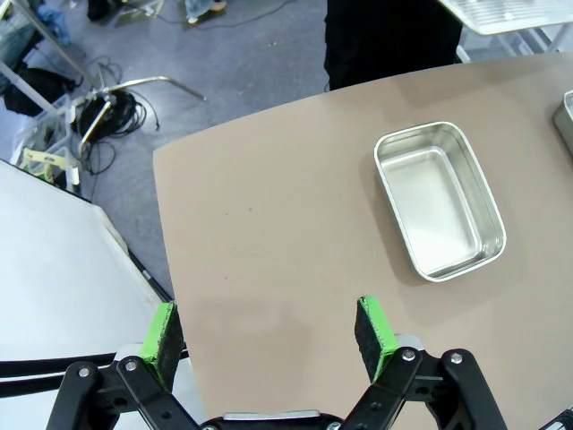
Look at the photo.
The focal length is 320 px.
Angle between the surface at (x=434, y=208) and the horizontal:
1°
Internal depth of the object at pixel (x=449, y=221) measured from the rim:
0.046 m
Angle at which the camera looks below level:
74°
